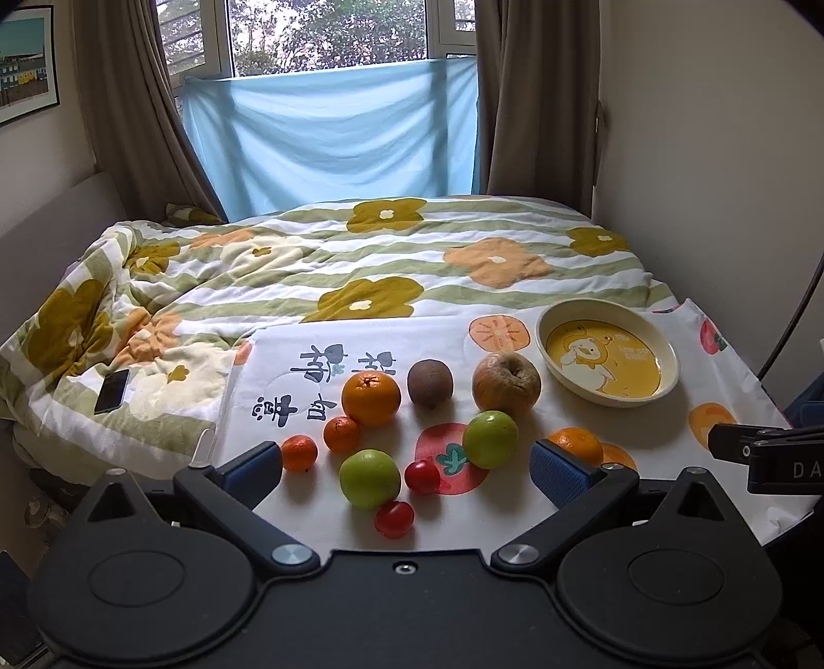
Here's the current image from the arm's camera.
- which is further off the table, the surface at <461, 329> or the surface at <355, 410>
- the surface at <355, 410>
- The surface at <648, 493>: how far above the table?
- around 23.0 centimetres
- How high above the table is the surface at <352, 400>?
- around 3.8 centimetres
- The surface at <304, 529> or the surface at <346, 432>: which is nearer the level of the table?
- the surface at <304, 529>
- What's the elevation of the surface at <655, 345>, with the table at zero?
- around 1.7 centimetres
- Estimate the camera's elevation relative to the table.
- around 31.5 centimetres
